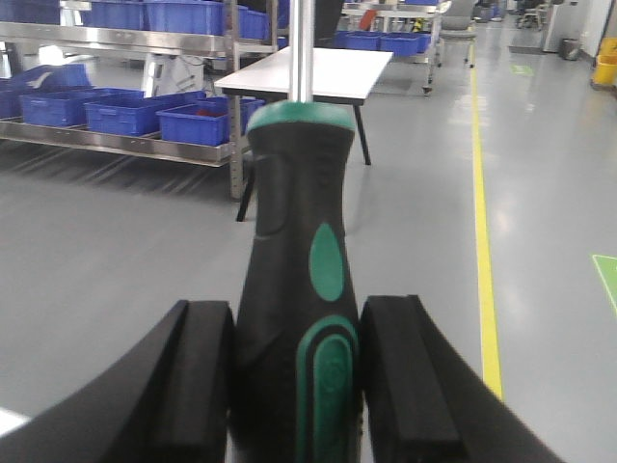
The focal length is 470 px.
Q: What distance is pixel x=527, y=170 from the camera at?
(a) 10 ft
(b) 21 ft
A: (a) 10 ft
Q: Length of the straight line joining pixel x=140, y=231 and pixel x=478, y=348?
(a) 7 ft
(b) 5 ft
A: (b) 5 ft
Q: Camera-wise, pixel x=478, y=348 or pixel x=96, y=142, which is closer?
(a) pixel x=96, y=142
(b) pixel x=478, y=348
A: (b) pixel x=478, y=348
Q: Is pixel x=266, y=367 out past 0.19 ft from the camera?
(a) No
(b) Yes
A: (b) Yes
Q: Estimate how far from the lens pixel x=469, y=181 is.
(a) 9 ft
(b) 19 ft
A: (a) 9 ft
Q: the depth at pixel x=140, y=231?
(a) 12 ft
(b) 7 ft
A: (b) 7 ft
Q: Tell me the distance from the camera to pixel x=142, y=148.
(a) 4 ft
(b) 8 ft
A: (b) 8 ft
Q: I'm wondering how far pixel x=266, y=367 is from pixel x=469, y=181.
(a) 17 ft
(b) 10 ft
A: (b) 10 ft
